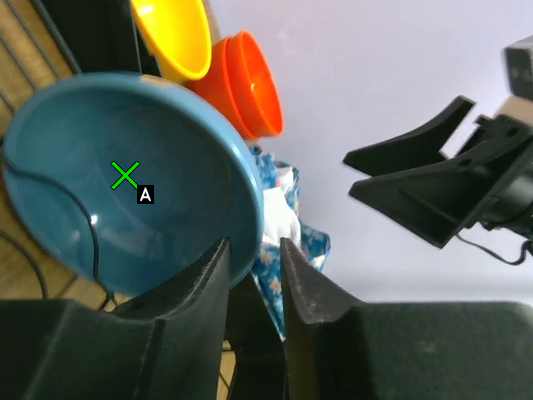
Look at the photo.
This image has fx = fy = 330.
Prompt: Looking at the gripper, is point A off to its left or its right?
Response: left

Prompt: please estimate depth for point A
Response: 6.4 inches

